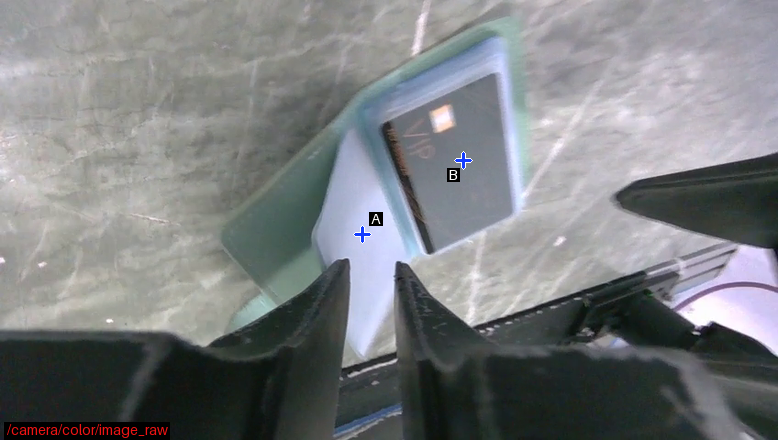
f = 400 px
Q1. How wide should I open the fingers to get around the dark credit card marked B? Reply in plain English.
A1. My estimate is 2.0 inches.

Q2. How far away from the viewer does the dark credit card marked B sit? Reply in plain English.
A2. Estimated at 7.2 inches.

